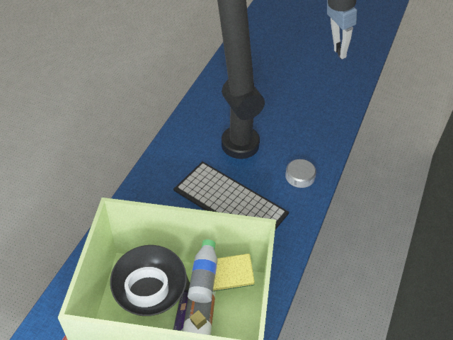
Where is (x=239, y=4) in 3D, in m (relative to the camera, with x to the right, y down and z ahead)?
(0.030, -0.376, 1.286)

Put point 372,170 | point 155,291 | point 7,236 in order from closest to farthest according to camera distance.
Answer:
point 155,291
point 7,236
point 372,170

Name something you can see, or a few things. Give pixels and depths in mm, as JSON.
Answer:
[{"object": "sponge", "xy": [233, 273], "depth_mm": 1242}, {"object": "bowl", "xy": [148, 283], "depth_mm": 1241}]

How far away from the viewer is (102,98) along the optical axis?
301.5cm

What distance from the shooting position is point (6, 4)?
3563 mm

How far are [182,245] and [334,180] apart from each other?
0.51 metres

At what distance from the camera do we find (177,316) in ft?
4.21

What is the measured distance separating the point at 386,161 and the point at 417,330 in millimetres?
1361

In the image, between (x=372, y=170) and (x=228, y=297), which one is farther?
(x=372, y=170)

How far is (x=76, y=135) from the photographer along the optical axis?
2831 mm

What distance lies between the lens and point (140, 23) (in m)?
3.46

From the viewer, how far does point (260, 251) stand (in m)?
1.35

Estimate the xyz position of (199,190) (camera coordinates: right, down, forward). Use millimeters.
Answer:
(-76, 58, 1574)

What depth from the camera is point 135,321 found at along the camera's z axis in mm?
1329

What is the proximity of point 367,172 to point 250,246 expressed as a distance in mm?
1510

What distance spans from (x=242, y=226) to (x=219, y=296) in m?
0.21

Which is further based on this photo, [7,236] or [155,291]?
[7,236]

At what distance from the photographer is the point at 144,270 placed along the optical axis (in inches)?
48.58
